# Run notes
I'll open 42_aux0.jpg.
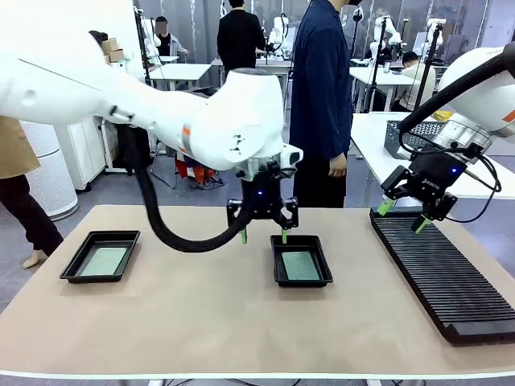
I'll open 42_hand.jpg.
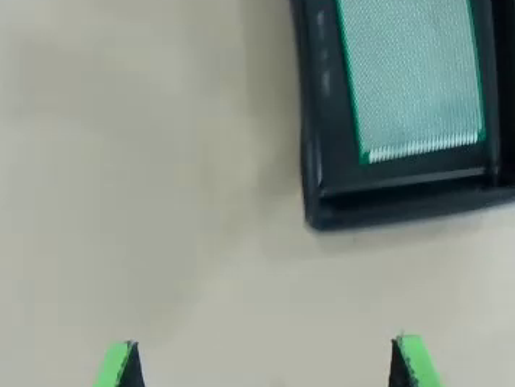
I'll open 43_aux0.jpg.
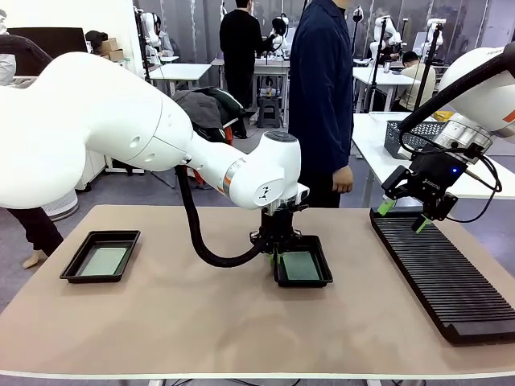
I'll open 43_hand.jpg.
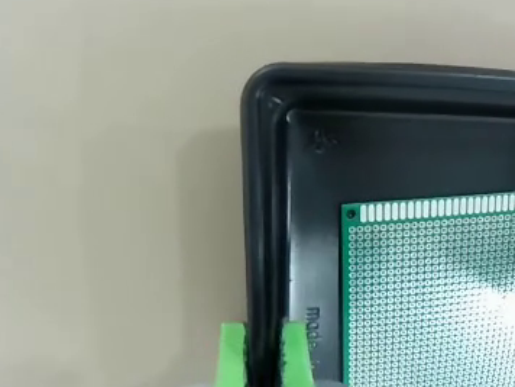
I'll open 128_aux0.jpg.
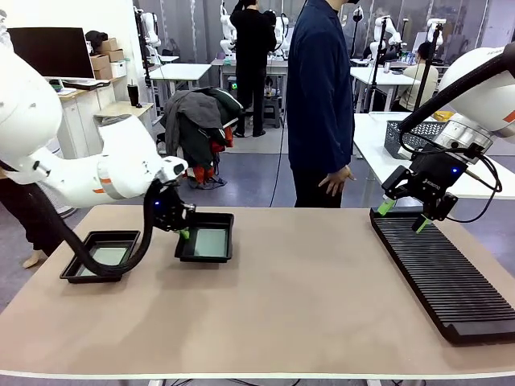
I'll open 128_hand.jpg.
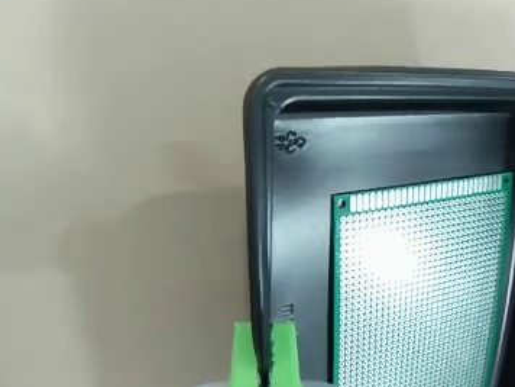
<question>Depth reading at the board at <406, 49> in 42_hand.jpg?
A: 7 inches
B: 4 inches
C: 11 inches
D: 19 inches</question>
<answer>C</answer>
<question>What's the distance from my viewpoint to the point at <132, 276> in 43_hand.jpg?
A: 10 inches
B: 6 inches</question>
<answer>B</answer>
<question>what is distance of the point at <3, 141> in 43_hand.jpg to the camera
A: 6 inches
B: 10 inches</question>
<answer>A</answer>
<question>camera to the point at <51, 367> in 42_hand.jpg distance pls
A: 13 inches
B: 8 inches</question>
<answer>A</answer>
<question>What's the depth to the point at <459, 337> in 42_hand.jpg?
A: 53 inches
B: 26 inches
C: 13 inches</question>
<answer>C</answer>
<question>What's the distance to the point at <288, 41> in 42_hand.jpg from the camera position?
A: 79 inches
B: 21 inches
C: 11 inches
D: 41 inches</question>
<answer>C</answer>
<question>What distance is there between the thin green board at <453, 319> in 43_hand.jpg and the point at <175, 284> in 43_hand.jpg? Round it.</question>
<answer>4 inches.</answer>
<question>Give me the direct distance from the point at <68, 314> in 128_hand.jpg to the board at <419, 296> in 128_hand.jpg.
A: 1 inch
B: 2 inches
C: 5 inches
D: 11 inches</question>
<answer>C</answer>
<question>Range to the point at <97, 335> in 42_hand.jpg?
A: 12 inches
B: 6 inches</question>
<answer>A</answer>
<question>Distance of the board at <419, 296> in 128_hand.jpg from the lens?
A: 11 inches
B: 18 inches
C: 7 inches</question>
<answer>C</answer>
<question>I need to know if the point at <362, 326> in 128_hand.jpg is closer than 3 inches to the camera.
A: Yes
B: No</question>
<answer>B</answer>
